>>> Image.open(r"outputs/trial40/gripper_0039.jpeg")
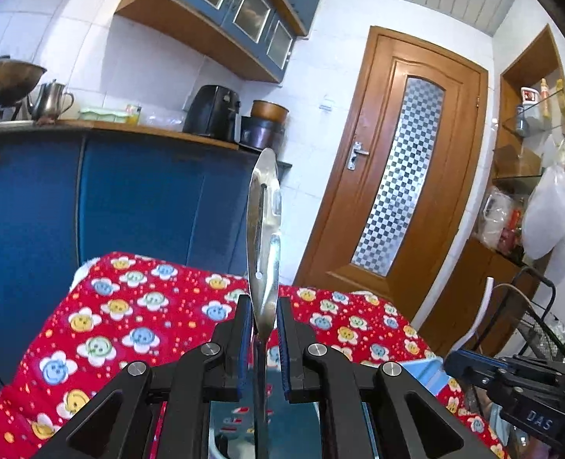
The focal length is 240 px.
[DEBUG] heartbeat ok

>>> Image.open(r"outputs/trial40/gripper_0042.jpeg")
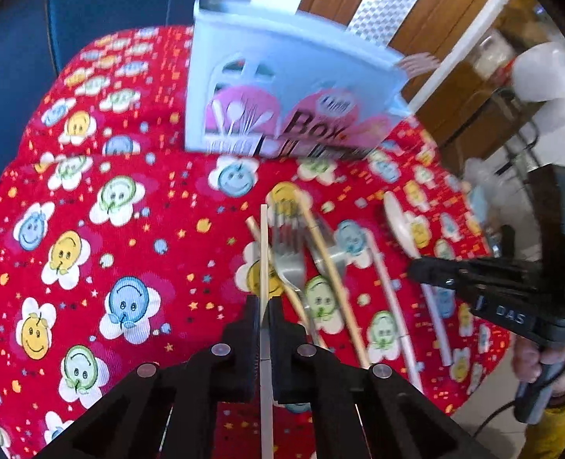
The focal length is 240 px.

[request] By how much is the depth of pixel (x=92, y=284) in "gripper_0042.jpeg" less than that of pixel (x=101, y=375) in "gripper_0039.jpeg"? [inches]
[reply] 1.3 in
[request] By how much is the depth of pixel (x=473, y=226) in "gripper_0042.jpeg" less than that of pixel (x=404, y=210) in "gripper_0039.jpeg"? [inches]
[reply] 41.0 in
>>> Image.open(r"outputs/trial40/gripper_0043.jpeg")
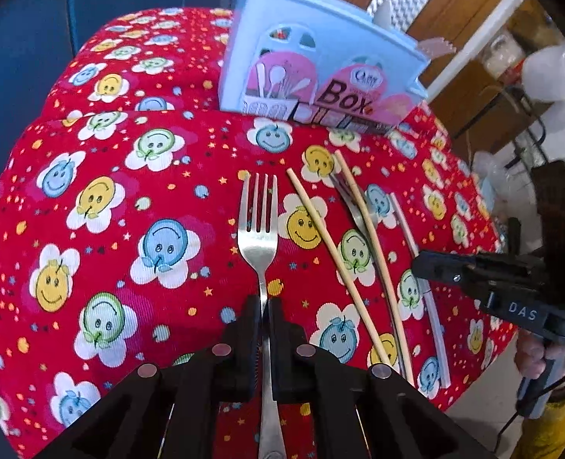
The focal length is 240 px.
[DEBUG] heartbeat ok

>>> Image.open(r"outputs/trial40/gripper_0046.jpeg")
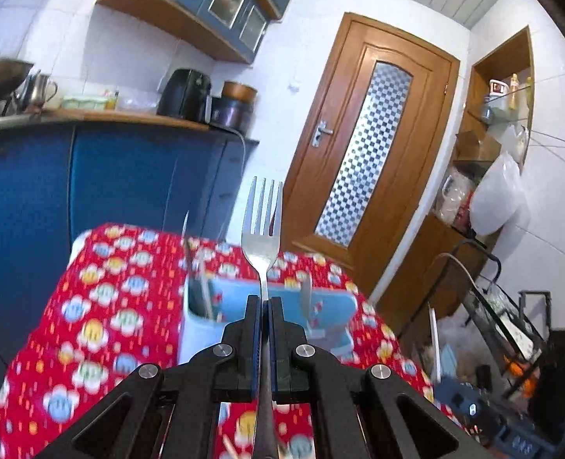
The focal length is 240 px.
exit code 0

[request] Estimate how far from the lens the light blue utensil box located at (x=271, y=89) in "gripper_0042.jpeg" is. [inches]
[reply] 5.3 in
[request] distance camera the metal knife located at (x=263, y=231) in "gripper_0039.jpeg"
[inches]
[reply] 4.8 in
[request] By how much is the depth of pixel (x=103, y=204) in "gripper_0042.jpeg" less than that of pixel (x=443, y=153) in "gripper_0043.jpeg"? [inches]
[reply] 5.8 in
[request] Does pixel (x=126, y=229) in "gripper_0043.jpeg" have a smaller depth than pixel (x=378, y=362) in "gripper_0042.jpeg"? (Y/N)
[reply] Y
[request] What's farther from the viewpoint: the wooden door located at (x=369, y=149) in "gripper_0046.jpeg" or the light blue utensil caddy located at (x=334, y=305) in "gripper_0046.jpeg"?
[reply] the wooden door
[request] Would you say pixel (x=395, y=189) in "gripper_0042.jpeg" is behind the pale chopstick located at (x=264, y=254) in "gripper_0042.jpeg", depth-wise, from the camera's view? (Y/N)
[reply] Y
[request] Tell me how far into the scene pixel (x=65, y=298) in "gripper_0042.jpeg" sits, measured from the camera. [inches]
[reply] 3.7 in
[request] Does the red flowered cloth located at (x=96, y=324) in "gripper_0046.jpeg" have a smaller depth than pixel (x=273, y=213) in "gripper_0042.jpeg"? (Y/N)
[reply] N
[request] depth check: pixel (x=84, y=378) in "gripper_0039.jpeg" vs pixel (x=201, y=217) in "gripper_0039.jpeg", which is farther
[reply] pixel (x=201, y=217) in "gripper_0039.jpeg"
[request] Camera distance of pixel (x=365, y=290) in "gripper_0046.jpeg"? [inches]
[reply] 64.1 in
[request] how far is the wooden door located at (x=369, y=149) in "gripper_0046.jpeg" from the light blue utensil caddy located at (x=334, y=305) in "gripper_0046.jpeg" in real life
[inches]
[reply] 53.8 in
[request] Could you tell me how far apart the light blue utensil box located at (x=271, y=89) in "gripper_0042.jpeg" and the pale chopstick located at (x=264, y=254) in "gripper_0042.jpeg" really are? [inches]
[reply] 4.1 in
